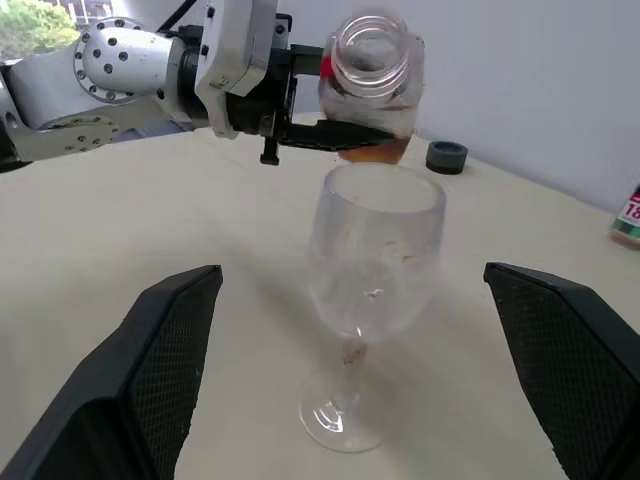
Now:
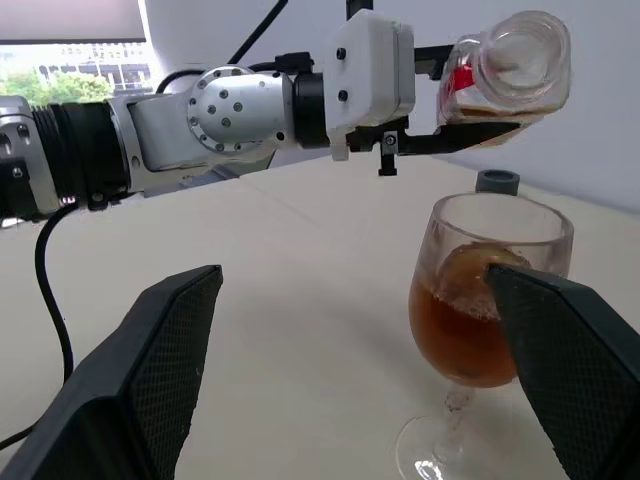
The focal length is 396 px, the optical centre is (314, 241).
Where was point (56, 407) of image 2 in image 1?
on the gripper
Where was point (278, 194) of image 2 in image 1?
[238, 150]
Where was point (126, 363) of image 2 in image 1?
on the gripper
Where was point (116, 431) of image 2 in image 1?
on the gripper
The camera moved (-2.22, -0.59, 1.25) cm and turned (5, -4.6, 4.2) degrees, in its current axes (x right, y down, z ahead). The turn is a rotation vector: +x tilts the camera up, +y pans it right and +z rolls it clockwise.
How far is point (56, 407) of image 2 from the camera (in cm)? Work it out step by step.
In image 1: it moves with the camera, so can't triangulate
Depth ≈ 5.5 cm
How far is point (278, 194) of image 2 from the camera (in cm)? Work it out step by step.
In image 1: (238, 150)
Lens distortion: small
Corrected for the turn = (238, 150) rotated by (-5, 4.6, -4.2) degrees = (266, 191)
Parallax in x = 266 - 278 = -12 px
Pixels from centre = 266 - 314 = -48 px
Depth = (focal length · move right - pixels from centre · move ahead) / parallax = (396 · (-2.22) - (-48) · 1.25) / (-12) = (-879.12 - (-60)) / (-12) = -819.12 / (-12) = 68.3 cm
